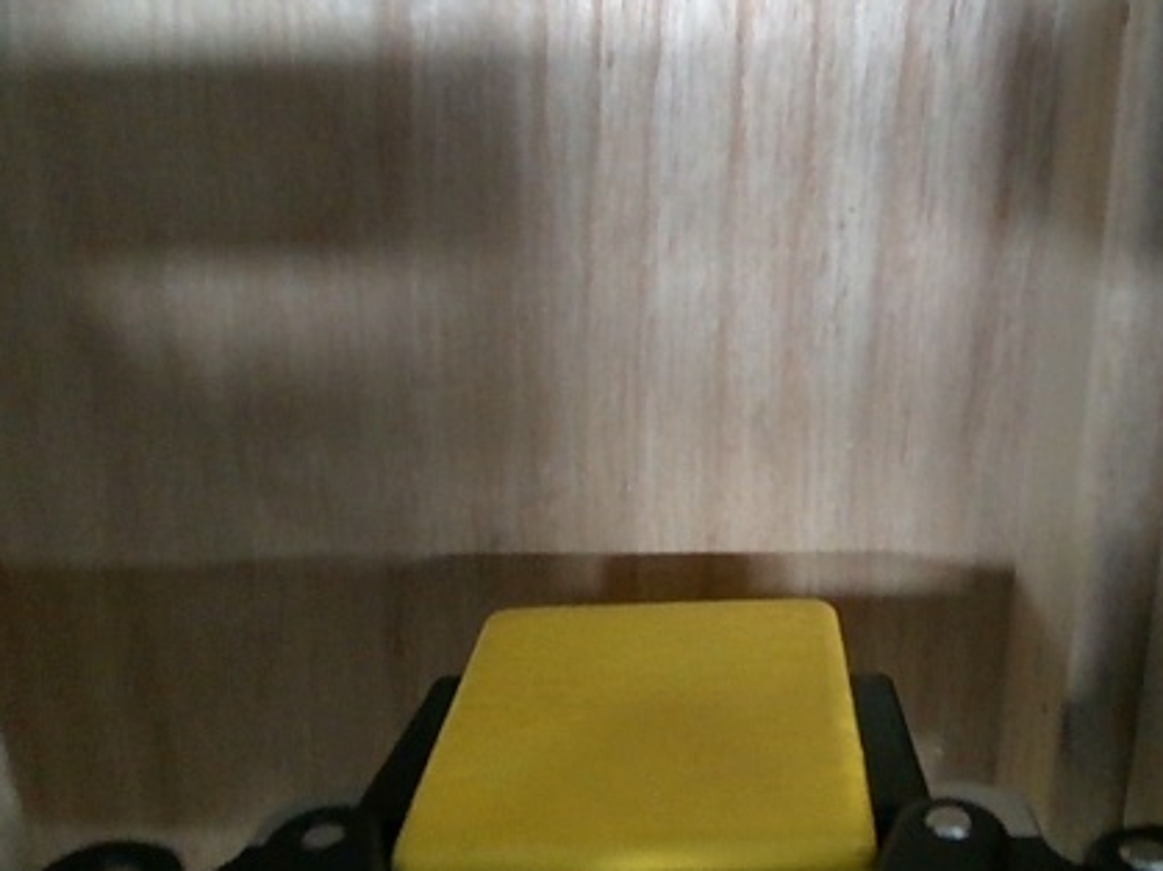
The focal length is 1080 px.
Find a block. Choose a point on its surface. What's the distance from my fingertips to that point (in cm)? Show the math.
Where the fingertips would meet: pixel (663, 725), depth ≈ 16.4 cm
Block: pixel (637, 822), depth ≈ 10.7 cm
Ahead = object depth - fingertip depth = 10.7 - 16.4 = -5.7 cm
Right of the fingertips ≈ 0.1 cm
Down from the fingertips ≈ -1.1 cm
Total distance = √(ahead² + right² + down²) = √((-5.7)² + 0.1² + (-1.1)²) = 5.8 cm
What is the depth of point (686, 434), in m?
0.162
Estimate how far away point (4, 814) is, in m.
0.108
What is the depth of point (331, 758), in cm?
18.0
